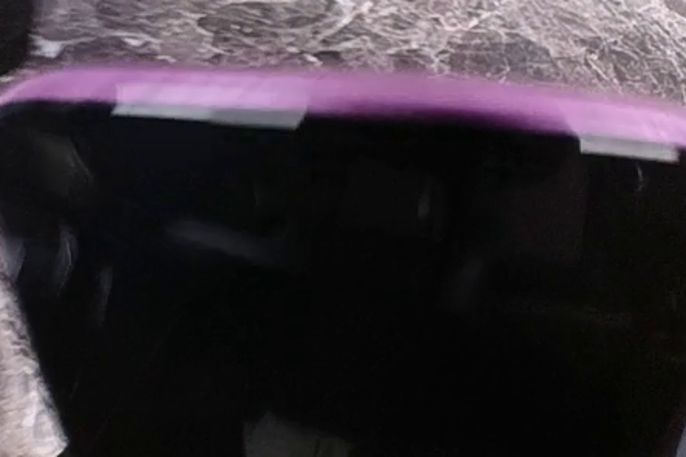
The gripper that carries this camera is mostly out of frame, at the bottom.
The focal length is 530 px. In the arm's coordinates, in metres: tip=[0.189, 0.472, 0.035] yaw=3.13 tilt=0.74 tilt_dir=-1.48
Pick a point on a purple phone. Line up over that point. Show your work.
Purple phone: at (470, 281)
Spot straight below the gripper: (334, 415)
Gap right in the picture ≈ 0.033 m
Gap up in the picture ≈ 0.031 m
Picture right, in the arm's axes = (cos(yaw), sin(yaw)) = (cos(3.13), sin(3.13)) = (-1.000, 0.012)
Picture up, in the arm's axes = (-sin(yaw), cos(yaw)) = (-0.012, -1.000)
Move = gap right * picture right + gap up * picture up = 0.033 * (-1.000, 0.012) + 0.031 * (-0.012, -1.000) = (-0.033, -0.031) m
Target = tip + move = (0.189, 0.472) + (-0.033, -0.031) = (0.156, 0.441) m
Length of the move = sqrt((-0.033)^2 + (-0.031)^2) = 0.045 m
Lined up before moving (within 0.02 m)? 0.045 >= 0.02, so no
